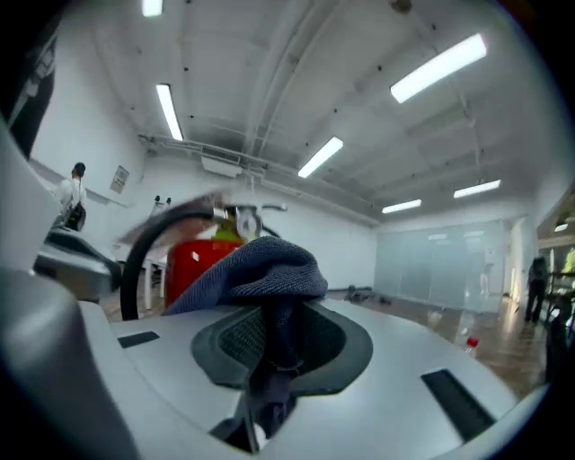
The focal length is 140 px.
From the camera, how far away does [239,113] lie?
221.8 cm

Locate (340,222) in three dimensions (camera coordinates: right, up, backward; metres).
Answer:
(2.145, 0.218, -4.976)

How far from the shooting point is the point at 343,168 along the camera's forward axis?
3.664 metres

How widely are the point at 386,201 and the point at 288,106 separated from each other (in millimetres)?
4943

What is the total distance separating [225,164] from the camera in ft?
10.088

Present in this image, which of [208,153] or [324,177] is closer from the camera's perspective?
[208,153]

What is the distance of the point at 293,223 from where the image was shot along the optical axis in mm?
4340

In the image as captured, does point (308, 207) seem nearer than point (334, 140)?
No

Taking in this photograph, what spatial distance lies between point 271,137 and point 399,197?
16.086ft

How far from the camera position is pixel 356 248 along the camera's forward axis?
5.074 m

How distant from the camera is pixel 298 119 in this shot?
239.5 cm

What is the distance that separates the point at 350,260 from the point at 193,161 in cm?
643.6

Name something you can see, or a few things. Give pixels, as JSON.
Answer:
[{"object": "extinguisher", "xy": [190, 260]}, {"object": "cloth", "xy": [260, 274]}]

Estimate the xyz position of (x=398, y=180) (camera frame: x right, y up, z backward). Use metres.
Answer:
(3.568, 1.507, -3.414)

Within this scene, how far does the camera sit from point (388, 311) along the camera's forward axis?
2.663m

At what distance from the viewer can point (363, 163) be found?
3276 millimetres

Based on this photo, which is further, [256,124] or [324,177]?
[324,177]

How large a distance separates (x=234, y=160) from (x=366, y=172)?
3.767 m
